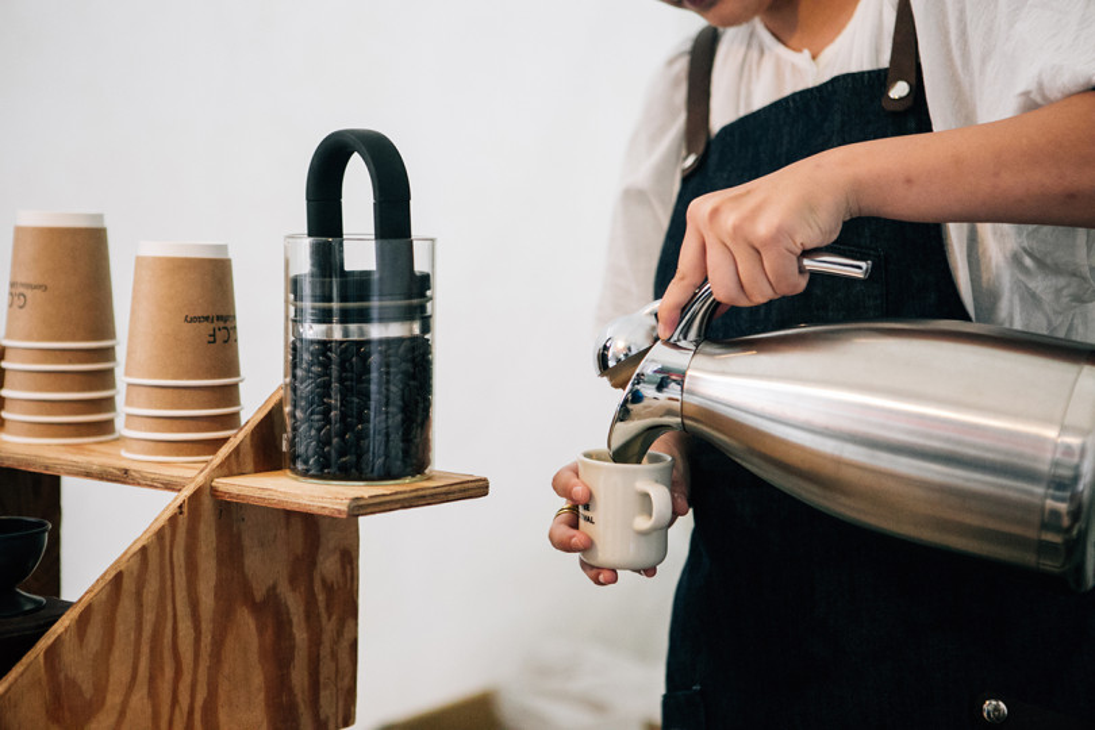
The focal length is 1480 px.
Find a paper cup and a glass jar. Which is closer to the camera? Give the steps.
Paper cup: at (183, 314), depth ~ 110.4 cm
Glass jar: at (360, 357), depth ~ 96.9 cm
Compare the depths: 96.9 < 110.4
Closer to the camera: glass jar
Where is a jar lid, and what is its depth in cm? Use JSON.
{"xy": [358, 298], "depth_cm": 96.8}
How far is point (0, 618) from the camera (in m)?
1.07
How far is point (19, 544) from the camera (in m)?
1.06
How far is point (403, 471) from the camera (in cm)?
98.4
